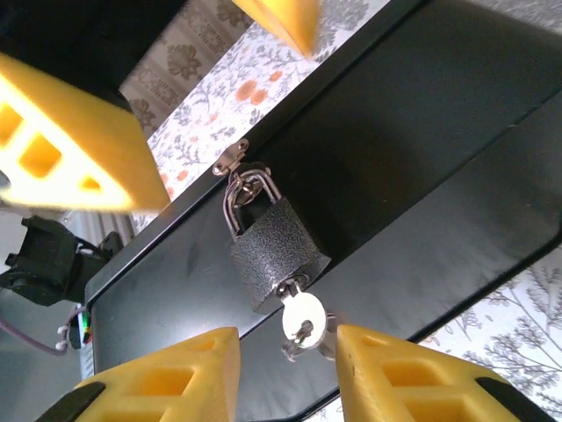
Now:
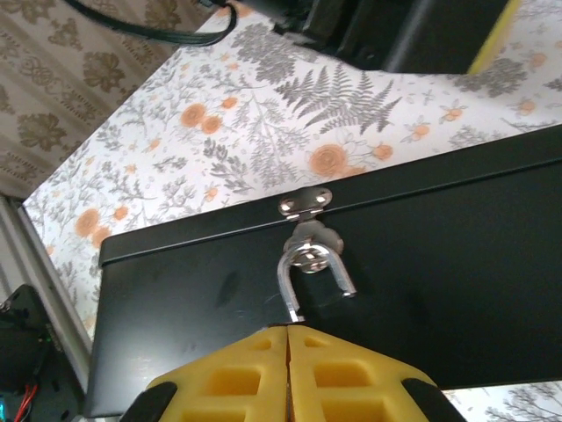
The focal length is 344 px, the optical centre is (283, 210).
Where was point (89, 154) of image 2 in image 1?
[166, 130]
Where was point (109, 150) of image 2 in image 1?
[181, 126]
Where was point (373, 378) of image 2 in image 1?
on the gripper
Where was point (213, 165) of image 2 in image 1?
hidden
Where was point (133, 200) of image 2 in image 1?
[192, 164]
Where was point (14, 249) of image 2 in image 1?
hidden
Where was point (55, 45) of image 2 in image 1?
hidden
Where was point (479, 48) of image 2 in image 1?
moved
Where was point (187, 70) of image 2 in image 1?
[246, 52]
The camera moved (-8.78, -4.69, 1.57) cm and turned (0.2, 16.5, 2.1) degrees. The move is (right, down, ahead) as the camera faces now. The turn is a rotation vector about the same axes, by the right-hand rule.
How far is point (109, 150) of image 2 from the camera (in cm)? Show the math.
Same point in image 1: (181, 126)
Lens distortion: small
With the camera's turn undone = (181, 126) rotated by (-0.2, -16.5, -2.1) degrees = (56, 122)
Shift in x = 56 - 109 = -53 px
Pixels from centre = 56 - 283 = -227 px
Depth = (focal length * move right - pixels from centre * move ahead) / shift = (344 * (-8.78) - (-227) * 1.57) / (-53) = (-3020.32 - (-356.39)) / (-53) = -2663.93 / (-53) = 50.3 cm
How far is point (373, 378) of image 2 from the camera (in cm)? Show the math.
Same point in image 1: it moves with the camera, so can't triangulate
Depth ≈ 6.5 cm
